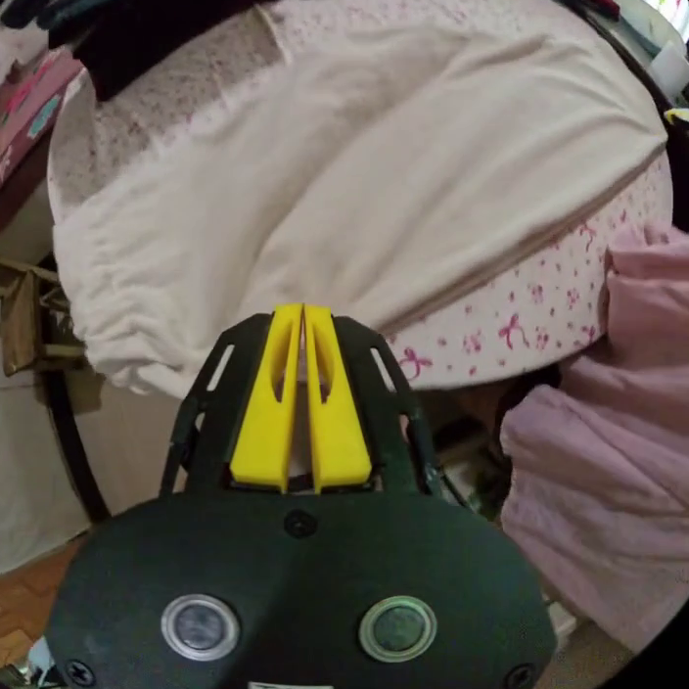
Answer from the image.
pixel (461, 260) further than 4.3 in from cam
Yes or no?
yes
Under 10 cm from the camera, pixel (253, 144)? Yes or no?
no
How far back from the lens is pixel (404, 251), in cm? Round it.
25 cm
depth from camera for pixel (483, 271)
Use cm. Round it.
24 cm
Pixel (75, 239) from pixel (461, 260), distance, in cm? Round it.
39 cm
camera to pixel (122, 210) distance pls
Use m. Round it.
0.20 m
